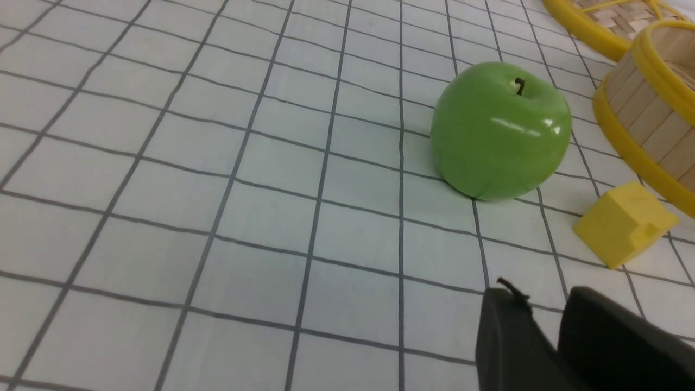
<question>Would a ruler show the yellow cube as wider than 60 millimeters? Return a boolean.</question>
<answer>false</answer>
